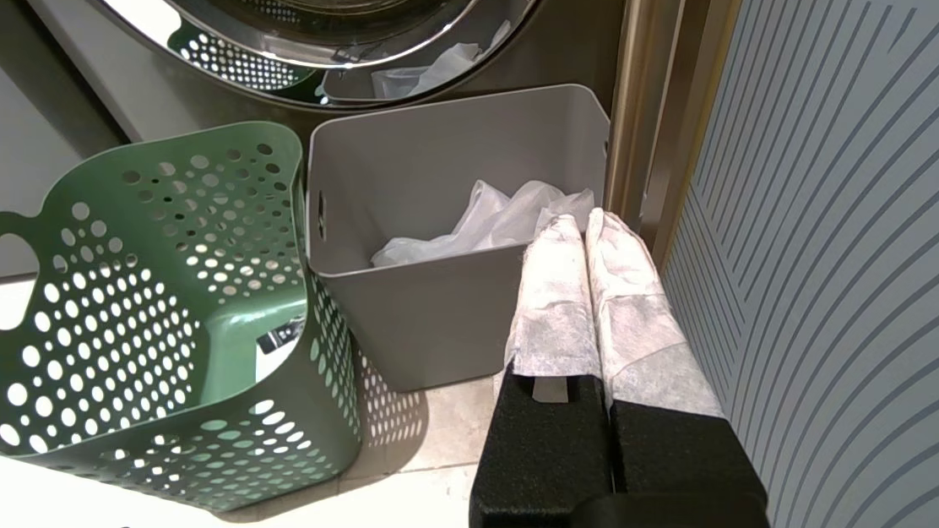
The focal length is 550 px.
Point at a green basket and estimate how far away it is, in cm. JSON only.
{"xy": [136, 408], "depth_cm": 63.6}
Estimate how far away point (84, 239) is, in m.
0.622
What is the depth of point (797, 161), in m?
0.261
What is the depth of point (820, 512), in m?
0.272
